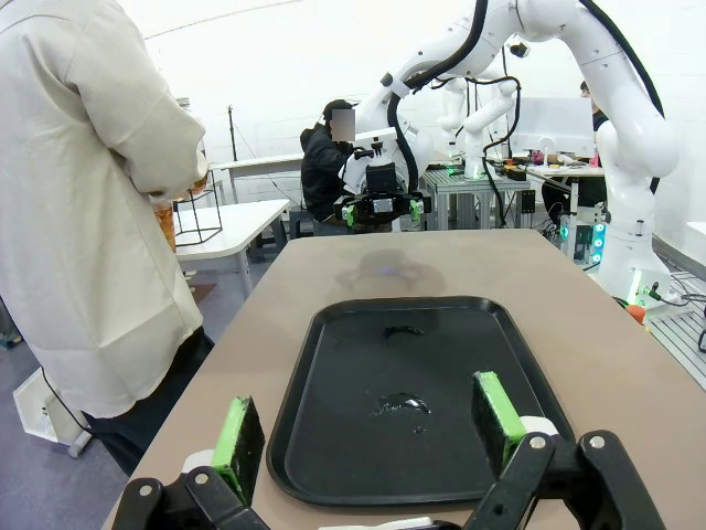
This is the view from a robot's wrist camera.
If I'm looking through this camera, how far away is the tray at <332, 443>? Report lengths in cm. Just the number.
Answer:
34
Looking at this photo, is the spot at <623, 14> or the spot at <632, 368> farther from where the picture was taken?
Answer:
spot at <623, 14>
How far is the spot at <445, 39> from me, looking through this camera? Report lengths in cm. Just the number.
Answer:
62
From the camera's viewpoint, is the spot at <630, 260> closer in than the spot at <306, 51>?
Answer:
Yes
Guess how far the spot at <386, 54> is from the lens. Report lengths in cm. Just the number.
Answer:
350
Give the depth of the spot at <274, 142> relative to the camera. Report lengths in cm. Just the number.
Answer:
384
